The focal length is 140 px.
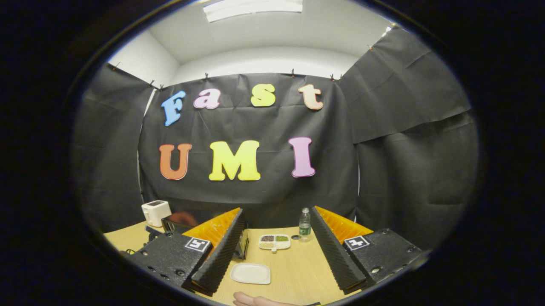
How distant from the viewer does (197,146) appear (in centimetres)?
88.8

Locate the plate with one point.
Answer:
[250,273]

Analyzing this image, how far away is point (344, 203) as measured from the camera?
86.0cm

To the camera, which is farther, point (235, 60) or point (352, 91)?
point (235, 60)

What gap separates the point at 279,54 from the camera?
4.057ft

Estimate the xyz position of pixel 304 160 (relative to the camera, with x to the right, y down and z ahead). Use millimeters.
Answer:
(209, 31, 914)

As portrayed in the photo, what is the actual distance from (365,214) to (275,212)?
0.654m

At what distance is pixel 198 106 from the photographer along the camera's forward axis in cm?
92.1

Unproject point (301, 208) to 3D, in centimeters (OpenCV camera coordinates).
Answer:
(19.2, 41.6, 87.1)

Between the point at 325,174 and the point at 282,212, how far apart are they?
1.403ft

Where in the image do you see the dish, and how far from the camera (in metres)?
[274,242], 0.594 metres

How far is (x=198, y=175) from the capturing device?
2.803 feet

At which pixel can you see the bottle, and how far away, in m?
(304, 225), 0.574 m

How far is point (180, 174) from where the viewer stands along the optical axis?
83.0 centimetres

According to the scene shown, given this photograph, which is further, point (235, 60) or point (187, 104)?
point (235, 60)

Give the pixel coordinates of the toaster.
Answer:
(156,212)

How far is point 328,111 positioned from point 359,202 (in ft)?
2.714

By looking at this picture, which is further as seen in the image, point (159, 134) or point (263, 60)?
point (263, 60)

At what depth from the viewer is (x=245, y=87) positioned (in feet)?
3.282

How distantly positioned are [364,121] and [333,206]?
73.6 cm

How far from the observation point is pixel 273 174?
897 millimetres
